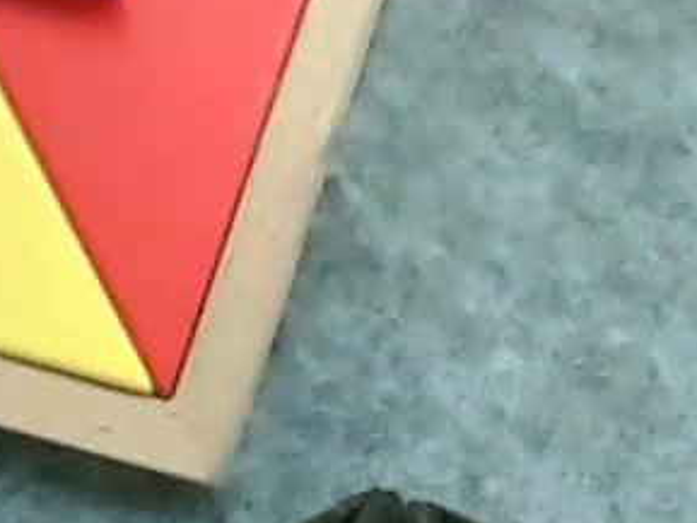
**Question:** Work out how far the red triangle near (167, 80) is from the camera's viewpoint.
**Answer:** approx. 16.4 cm

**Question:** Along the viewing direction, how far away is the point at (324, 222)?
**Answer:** approx. 16.7 cm

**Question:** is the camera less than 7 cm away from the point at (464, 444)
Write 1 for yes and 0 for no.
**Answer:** 0

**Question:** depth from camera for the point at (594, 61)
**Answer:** approx. 17.5 cm

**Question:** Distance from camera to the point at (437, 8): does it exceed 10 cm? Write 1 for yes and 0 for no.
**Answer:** 1

